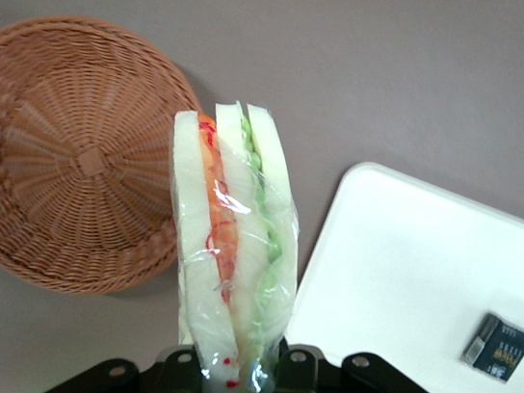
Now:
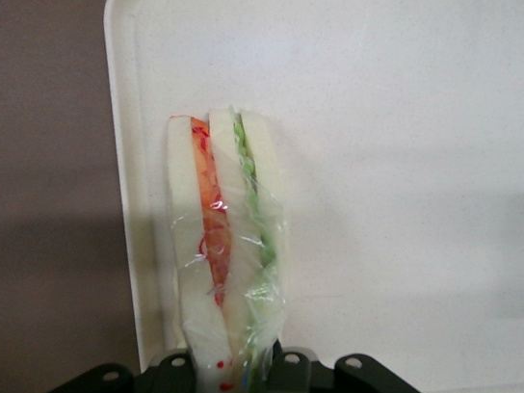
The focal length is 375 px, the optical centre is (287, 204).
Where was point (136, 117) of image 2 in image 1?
[335, 213]
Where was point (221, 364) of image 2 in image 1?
moved
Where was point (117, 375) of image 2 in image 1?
on the gripper
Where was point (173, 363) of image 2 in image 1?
on the gripper
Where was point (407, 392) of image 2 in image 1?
on the gripper
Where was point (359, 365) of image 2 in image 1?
on the gripper
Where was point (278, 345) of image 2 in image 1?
on the gripper
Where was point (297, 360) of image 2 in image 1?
on the gripper
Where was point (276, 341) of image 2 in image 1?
on the gripper
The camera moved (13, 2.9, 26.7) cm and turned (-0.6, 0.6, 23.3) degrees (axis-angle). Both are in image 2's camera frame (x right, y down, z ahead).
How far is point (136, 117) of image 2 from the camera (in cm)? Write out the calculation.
Match in image 1: (335, 213)
Lens distortion: small
Without the rotation = (335, 213) rotated by (0.6, -0.6, -23.3) degrees = (330, 190)
Shift in x = 330 − 136 = 194 px
Pixels from centre = 330 − 287 = 43 px
Depth = (focal length × move right − pixels from centre × move ahead) ÷ shift = (375 × 13 − 43 × 26.7) ÷ 194 = (4875 − 1148.1) ÷ 194 = 3726.9 ÷ 194 = 19.2 cm
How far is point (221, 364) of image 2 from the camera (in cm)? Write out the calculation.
Match in image 1: it moved, so can't triangulate
Depth by eye ≈ 11.7 cm
